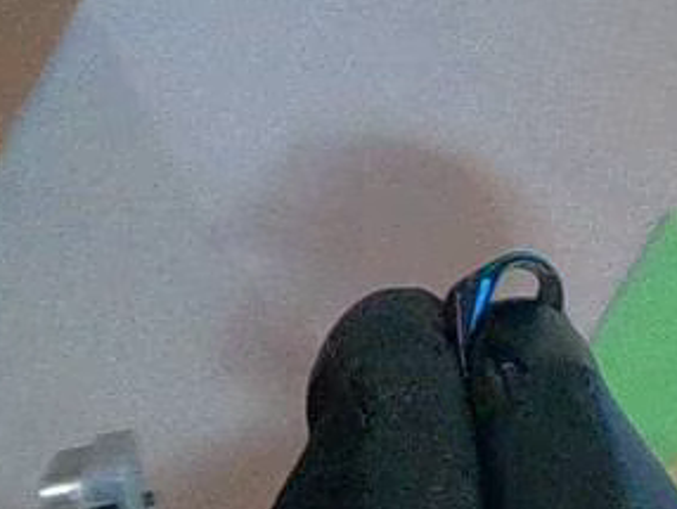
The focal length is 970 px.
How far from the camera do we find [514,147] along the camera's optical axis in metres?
0.629

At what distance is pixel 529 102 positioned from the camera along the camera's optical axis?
618mm

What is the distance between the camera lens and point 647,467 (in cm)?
6.7

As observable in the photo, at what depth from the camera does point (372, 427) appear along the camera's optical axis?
0.070 meters

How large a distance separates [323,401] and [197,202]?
20.27 inches

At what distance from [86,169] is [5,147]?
1.78 inches

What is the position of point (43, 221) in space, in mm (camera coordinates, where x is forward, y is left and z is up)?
(566, 172, 19)

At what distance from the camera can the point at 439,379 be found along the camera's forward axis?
7.7 cm

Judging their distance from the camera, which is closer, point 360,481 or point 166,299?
point 360,481

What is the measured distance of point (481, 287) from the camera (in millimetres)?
92

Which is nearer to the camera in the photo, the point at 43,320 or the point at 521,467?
the point at 521,467

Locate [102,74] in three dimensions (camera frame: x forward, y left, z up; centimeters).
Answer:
(55.5, 13.5, 10.2)

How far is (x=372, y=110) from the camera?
0.602 m

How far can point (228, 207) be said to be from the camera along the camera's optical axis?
59.1 cm

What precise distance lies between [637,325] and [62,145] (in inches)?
15.14

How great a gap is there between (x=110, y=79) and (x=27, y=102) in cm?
4.8
